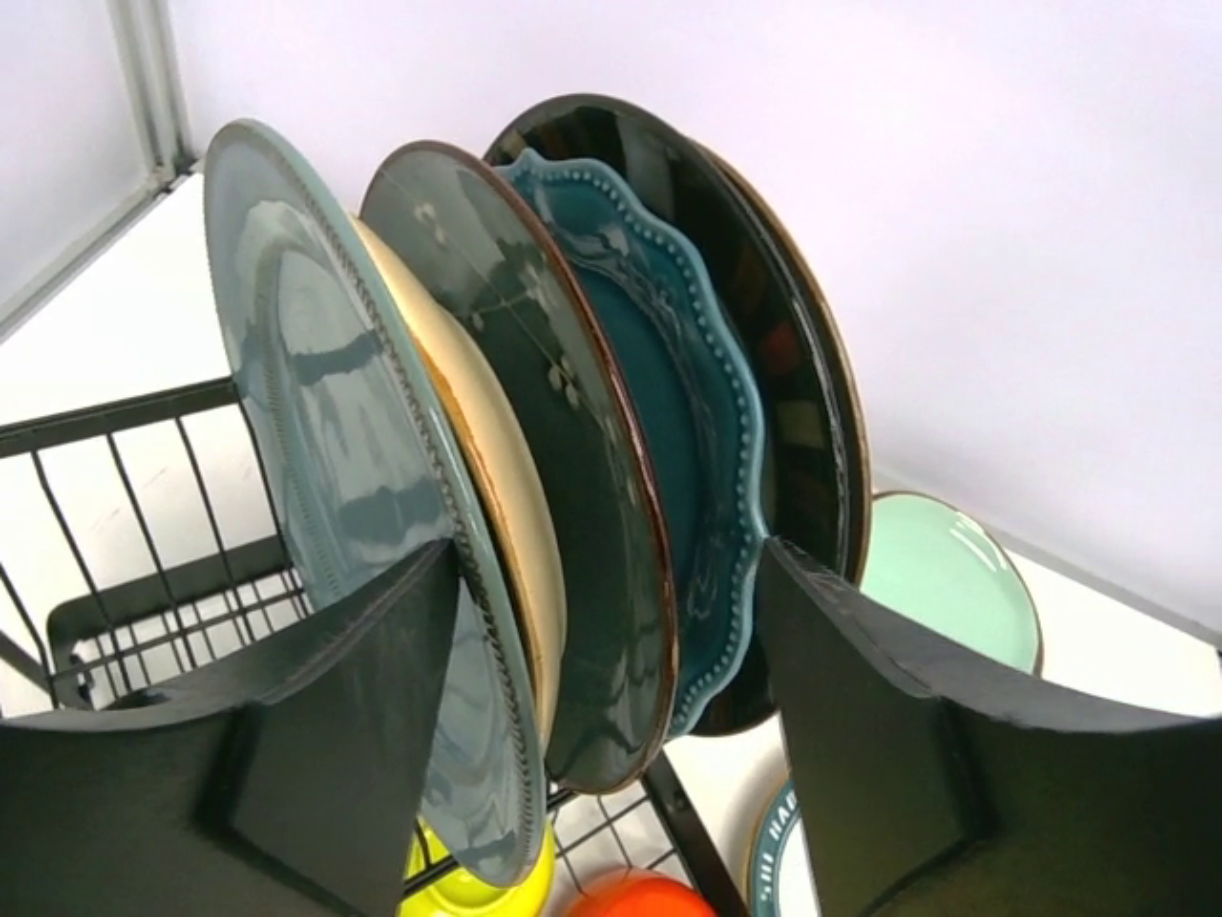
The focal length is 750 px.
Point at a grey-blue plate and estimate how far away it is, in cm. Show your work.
Pixel: (642, 276)
Opposite edges: (593, 162), (742, 656)
Size in pixels = sqrt((742 - 593)^2 + (656 - 162)^2) = 516 px
Physical size ≈ 14.7 cm
Depth = focal length * physical size / size in pixels = 750 * 14.7 / 516 = 21.4 cm
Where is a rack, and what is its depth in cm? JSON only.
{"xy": [107, 644], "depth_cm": 44.7}
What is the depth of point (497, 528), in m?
0.142
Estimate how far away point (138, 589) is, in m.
0.422
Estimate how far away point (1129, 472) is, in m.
0.675
